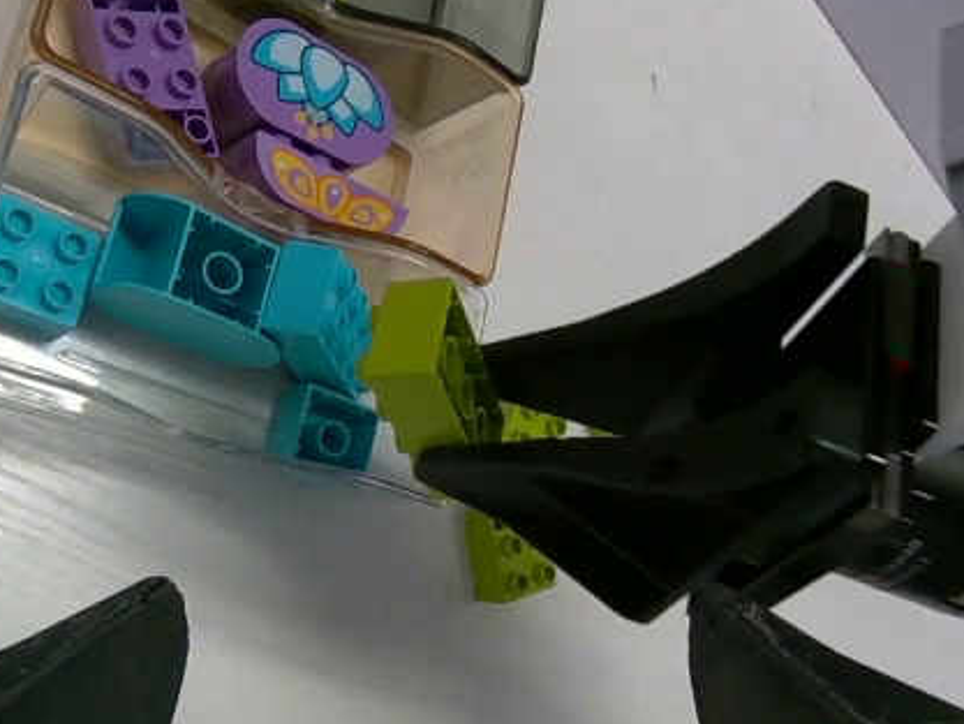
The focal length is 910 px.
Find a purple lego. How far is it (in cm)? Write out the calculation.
Pixel: (285, 84)
Endpoints: (204, 76), (389, 105)
Size in pixels = √((389 - 204)² + (105 - 76)²) = 187 px
Physical size ≈ 6.6 cm
Depth = focal length × physical size / size in pixels = 910 × 6.6 / 187 = 32.1 cm
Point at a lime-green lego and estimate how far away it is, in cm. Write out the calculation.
Pixel: (424, 368)
Endpoints: (393, 285), (448, 442)
Size in pixels = √((448 - 393)² + (442 - 285)²) = 166 px
Physical size ≈ 4.5 cm
Depth = focal length × physical size / size in pixels = 910 × 4.5 / 166 = 24.7 cm
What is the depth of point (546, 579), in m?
0.402
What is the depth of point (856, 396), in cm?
18.8
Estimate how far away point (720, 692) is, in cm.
13.0
